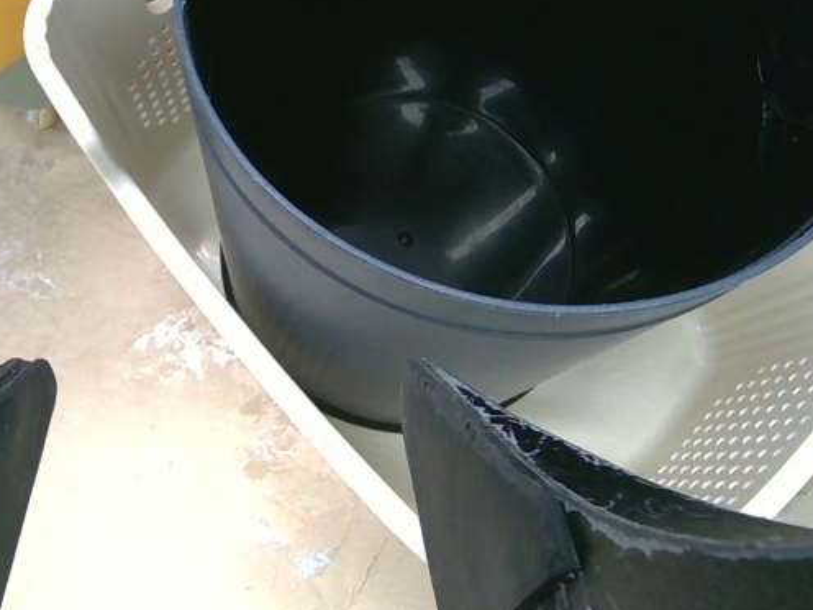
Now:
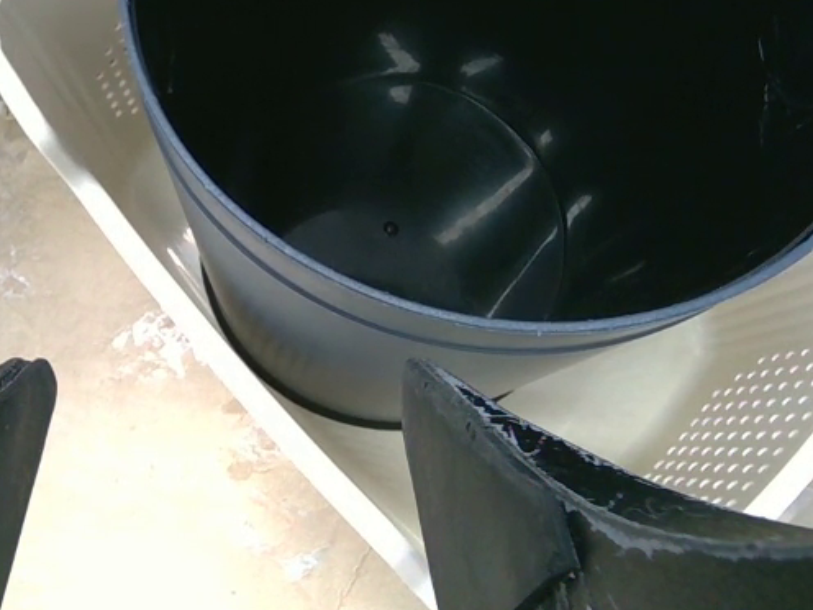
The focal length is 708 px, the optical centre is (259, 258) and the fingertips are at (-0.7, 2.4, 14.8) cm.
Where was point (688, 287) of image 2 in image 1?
[692, 281]
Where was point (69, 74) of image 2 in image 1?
[105, 83]
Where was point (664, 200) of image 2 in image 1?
[668, 212]
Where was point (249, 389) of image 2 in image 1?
[278, 384]
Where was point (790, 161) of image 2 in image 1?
[786, 171]
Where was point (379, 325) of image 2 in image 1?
[408, 309]
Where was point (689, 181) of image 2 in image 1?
[691, 193]
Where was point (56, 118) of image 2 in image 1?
[97, 121]
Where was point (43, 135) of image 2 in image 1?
[87, 134]
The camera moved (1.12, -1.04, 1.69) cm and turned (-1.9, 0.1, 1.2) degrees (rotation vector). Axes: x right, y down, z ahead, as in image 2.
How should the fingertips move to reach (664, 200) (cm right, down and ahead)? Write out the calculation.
In image 1: (668, 212)
Lens distortion: small
Without the rotation = (668, 212) rotated by (1.9, -0.1, -1.2) degrees = (666, 180)
Disparity in y = 180 - 200 = -20 px
Pixels from centre = 180 - 258 = -78 px
Depth = (focal length * move down - pixels from centre * move ahead) / disparity = (708 * (-1.04) - (-78) * 1.69) / (-20) = (-736.32 - (-131.82)) / (-20) = -604.5 / (-20) = 30.2 cm
Right of the camera ~ 17.5 cm
Down from the camera ~ -2.5 cm
From the fingertips = (right, down, depth) - fingertips = (17.5, -2.5, 30.2) - (-0.7, 2.4, 14.8) = (18.2, -4.9, 15.4) cm
Between the fingers? no
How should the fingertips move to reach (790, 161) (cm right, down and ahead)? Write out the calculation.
In image 1: (786, 171)
Lens distortion: small
Without the rotation = (786, 171) rotated by (1.9, -0.1, -1.2) degrees = (784, 136)
Disparity in y = 136 - 161 = -25 px
Pixels from centre = 136 - 258 = -122 px
Depth = (focal length * move down - pixels from centre * move ahead) / disparity = (708 * (-1.04) - (-122) * 1.69) / (-25) = (-736.32 - (-206.18)) / (-25) = -530.14 / (-25) = 21.2 cm
Right of the camera ~ 16.2 cm
Down from the camera ~ -2.9 cm
From the fingertips = (right, down, depth) - fingertips = (16.2, -2.9, 21.2) - (-0.7, 2.4, 14.8) = (16.9, -5.3, 6.4) cm
Between the fingers? no
